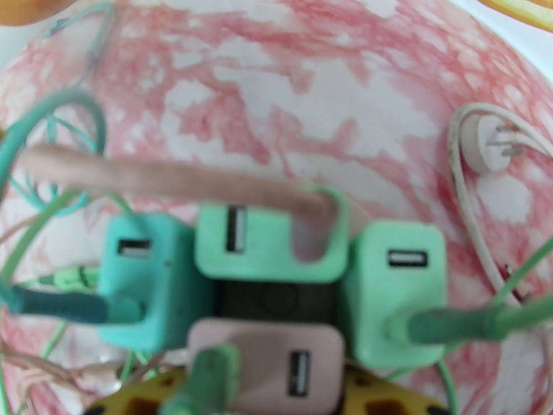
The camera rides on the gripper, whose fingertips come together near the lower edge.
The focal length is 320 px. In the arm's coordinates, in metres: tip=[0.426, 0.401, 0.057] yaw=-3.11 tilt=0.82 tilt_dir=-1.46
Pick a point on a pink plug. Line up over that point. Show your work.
Pink plug: at (276, 363)
Where the gripper would land: (273, 390)
Gap right in the picture ≈ 0.002 m
Gap up in the picture ≈ 0.010 m
Picture right, in the arm's axes = (cos(yaw), sin(yaw)) = (cos(-3.11), sin(-3.11)) = (-1.000, -0.032)
Picture up, in the arm's axes = (-sin(yaw), cos(yaw)) = (0.032, -1.000)
Move = gap right × picture right + gap up × picture up = 0.002 × (-1.000, -0.032) + 0.010 × (0.032, -1.000) = (-0.002, -0.010) m
New position = tip + move = (0.426, 0.401) + (-0.002, -0.010) = (0.424, 0.391) m
Length of the move = √((-0.002)² + (-0.010)²) = 0.010 m
Already lined up (within 0.02 m)? 0.010 < 0.02, so yes
